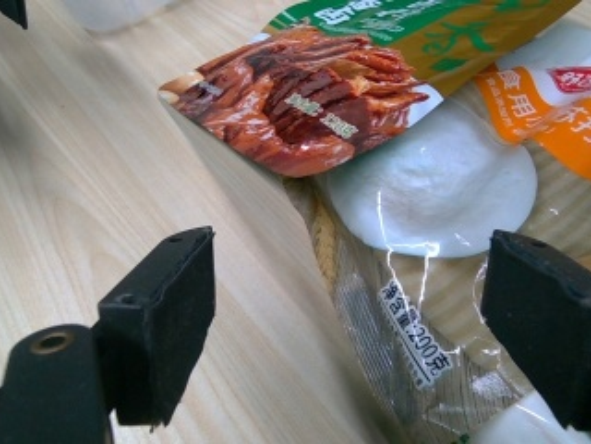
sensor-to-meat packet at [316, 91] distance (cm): 19
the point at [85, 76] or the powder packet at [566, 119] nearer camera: powder packet at [566, 119]
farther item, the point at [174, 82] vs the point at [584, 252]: point at [174, 82]
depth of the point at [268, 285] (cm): 18
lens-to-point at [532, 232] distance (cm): 14
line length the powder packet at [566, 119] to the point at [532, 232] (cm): 6
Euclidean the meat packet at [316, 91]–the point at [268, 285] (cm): 9
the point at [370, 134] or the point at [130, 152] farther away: point at [130, 152]
